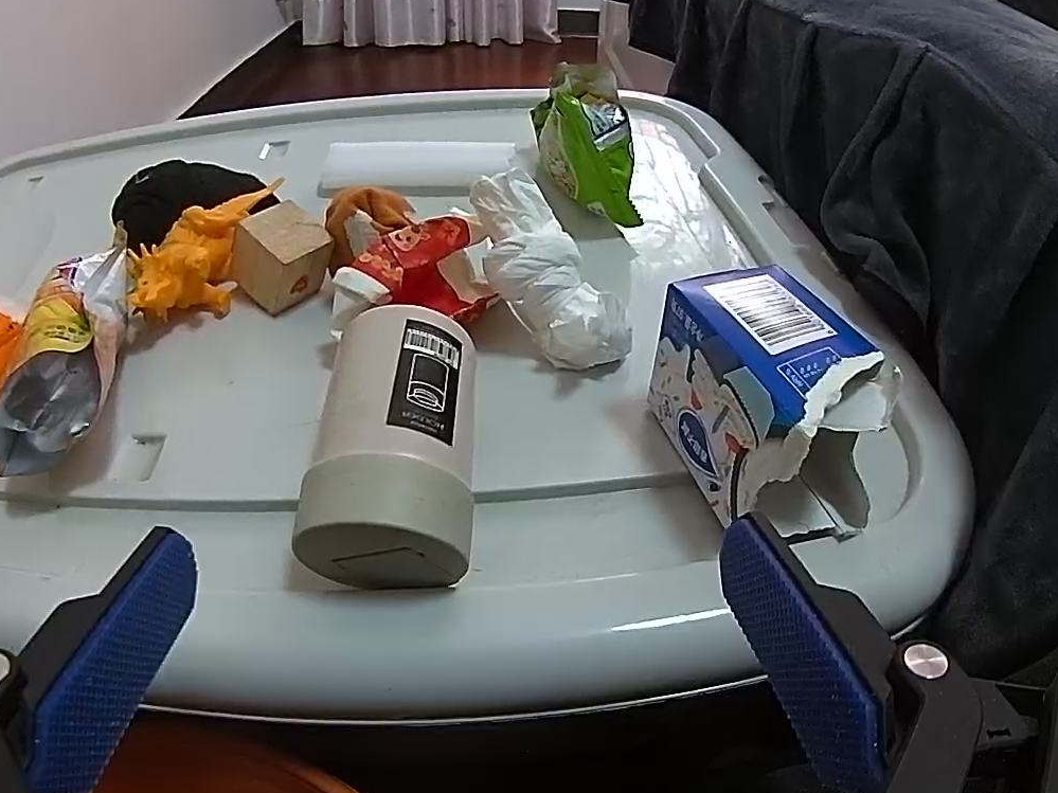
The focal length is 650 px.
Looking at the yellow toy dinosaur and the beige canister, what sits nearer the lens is the beige canister.
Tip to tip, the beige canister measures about 0.087 m.
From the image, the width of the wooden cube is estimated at 0.050 m.
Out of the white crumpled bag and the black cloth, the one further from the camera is the black cloth.
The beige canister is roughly 0.045 m across.
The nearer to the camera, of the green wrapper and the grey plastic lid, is the grey plastic lid.
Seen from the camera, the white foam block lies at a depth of 0.383 m.
